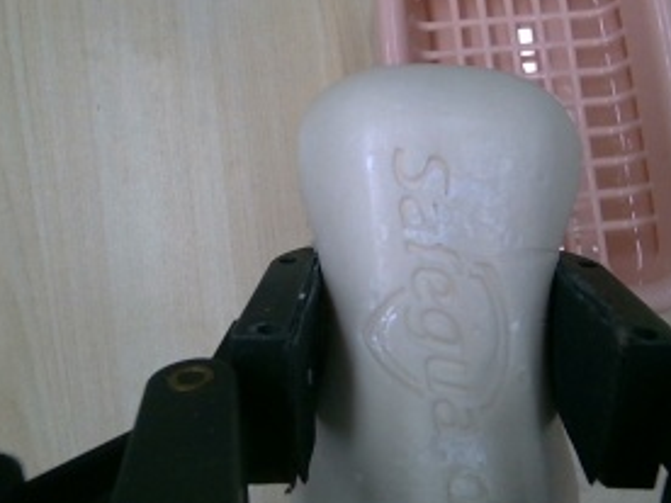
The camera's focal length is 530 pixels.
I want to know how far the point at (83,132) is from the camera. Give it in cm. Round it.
~19 centimetres
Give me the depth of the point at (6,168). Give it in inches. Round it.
~7 inches
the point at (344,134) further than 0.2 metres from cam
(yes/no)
no
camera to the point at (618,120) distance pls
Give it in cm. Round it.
~15 centimetres
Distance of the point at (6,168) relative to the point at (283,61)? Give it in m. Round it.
~0.10 metres
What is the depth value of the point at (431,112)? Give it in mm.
~71 millimetres
